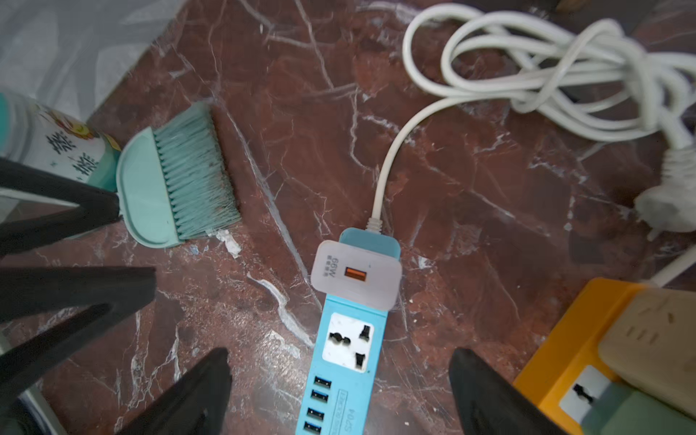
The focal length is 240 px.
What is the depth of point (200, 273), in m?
0.24
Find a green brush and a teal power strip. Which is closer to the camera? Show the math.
Green brush: at (172, 180), depth ≈ 24.4 cm
Teal power strip: at (337, 396), depth ≈ 18.2 cm
Compare the depths: 18.2 < 24.4
Closer: teal power strip
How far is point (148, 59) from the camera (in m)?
0.28
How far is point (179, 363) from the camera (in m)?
0.23
